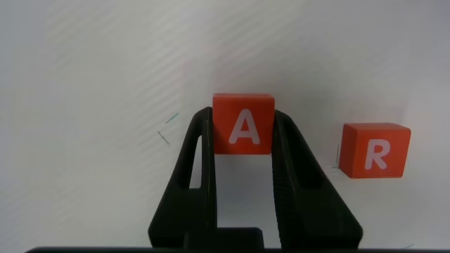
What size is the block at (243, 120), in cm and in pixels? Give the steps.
Actual span ≈ 3.0 cm
Edges: (243, 94), (243, 154)
Apparent span = 154 - 94 = 60 px
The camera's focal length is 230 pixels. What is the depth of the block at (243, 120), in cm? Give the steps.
Depth = focal length × actual span / apparent span = 230 × 3.0 / 60 = 11.5 cm
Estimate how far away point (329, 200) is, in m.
0.07
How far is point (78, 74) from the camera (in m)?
0.13
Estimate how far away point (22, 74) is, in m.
0.13
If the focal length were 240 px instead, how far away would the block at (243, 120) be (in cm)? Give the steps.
Depth = focal length × actual span / apparent span = 240 × 3.0 / 60 = 12.0 cm
